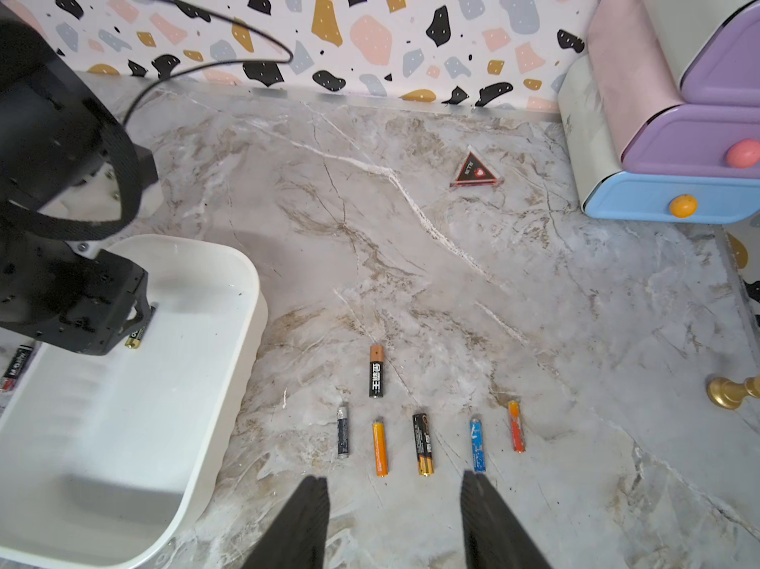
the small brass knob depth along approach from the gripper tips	192 mm
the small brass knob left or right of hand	Right
